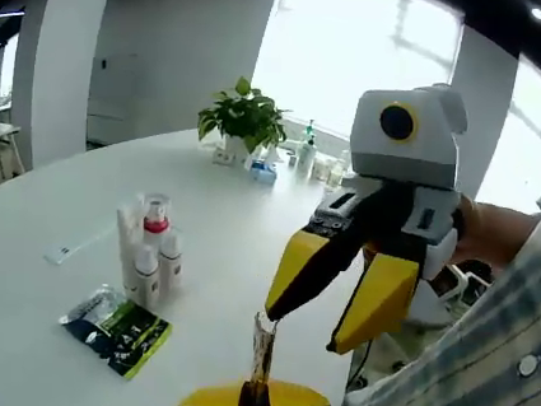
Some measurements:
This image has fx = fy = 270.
The point at 159,75 and the point at 31,189 differ in depth, and the closer of them is the point at 31,189.
The actual distance between the point at 159,75 and the point at 306,334 is close to 117 in.
Measured from the camera, the point at 224,96 is 46 in away.
Judging by eye, the point at 194,119 is 104 in from the camera.
The point at 275,68 lies at roughly 91 in from the camera.
The scene depth at the point at 306,334 is 17 in.
The point at 175,308 sits 16 in from the camera.
